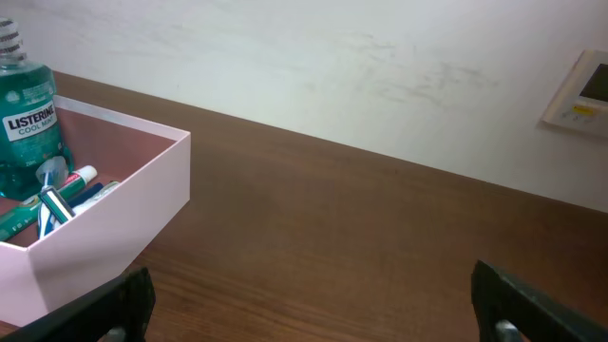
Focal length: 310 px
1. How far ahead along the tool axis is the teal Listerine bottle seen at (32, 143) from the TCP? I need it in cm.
21.9 centimeters
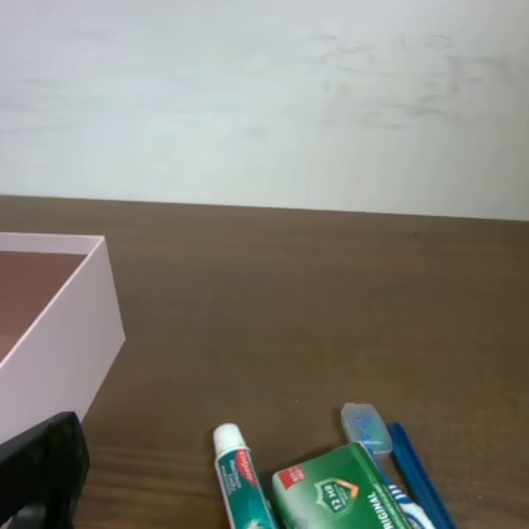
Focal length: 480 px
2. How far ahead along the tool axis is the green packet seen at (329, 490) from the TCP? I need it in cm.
10.0 centimeters
